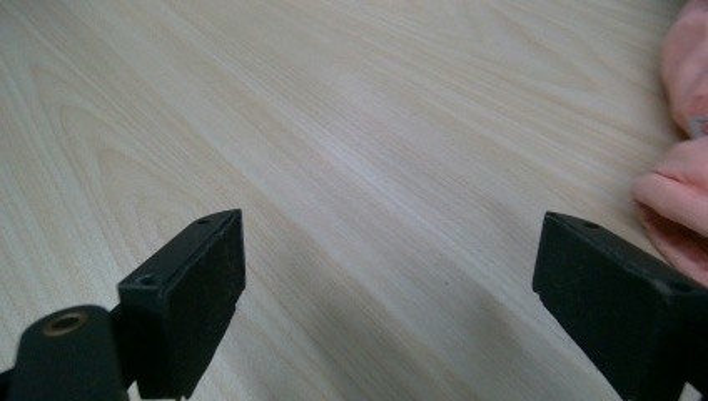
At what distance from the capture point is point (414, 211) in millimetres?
138

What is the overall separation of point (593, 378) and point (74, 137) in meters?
0.230

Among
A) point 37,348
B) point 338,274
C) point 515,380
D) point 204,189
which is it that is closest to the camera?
point 37,348

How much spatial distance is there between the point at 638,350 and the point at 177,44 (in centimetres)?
22.7

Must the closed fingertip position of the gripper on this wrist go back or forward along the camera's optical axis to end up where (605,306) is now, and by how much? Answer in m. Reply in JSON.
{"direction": "back", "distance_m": 0.044}

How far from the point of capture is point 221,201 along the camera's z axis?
0.485 ft

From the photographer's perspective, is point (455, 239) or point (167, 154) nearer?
point (455, 239)

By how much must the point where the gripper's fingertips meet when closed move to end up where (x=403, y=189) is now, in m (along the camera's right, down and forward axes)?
(0.011, -0.011, 0.030)

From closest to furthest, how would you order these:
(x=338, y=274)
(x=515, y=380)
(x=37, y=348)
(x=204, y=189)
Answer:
(x=37, y=348)
(x=515, y=380)
(x=338, y=274)
(x=204, y=189)

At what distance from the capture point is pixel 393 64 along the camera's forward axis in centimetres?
17.5

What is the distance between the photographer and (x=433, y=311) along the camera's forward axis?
0.120 meters

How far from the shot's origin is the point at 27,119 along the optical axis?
18.1 centimetres

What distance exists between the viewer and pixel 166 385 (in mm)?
63

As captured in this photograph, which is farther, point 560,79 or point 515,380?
point 560,79

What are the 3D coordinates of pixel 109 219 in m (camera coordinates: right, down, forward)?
(-0.101, 0.008, 0.149)

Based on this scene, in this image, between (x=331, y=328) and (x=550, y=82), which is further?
(x=550, y=82)

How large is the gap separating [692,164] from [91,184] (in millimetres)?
219

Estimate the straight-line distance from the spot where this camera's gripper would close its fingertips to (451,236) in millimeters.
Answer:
34

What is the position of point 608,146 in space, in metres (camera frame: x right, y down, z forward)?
(0.101, -0.021, 0.143)

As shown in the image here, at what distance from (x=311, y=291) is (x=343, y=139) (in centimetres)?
6.6

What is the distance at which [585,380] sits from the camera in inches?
4.20

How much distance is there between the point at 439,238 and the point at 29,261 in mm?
161

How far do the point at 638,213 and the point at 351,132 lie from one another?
0.111 m

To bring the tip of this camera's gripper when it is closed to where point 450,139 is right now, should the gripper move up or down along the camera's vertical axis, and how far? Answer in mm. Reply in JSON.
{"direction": "up", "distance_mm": 32}

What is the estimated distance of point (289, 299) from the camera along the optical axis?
0.415ft

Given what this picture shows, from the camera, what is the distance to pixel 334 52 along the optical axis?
0.598ft

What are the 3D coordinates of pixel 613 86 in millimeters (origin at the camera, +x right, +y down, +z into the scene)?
(113, -50, 157)
